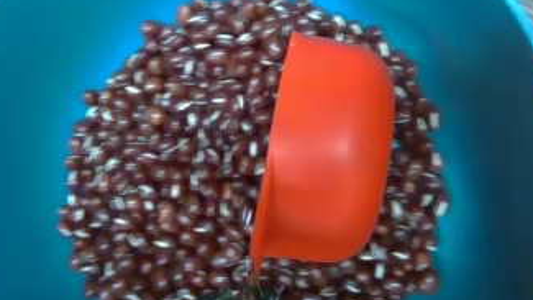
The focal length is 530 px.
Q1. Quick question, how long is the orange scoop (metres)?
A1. 0.056

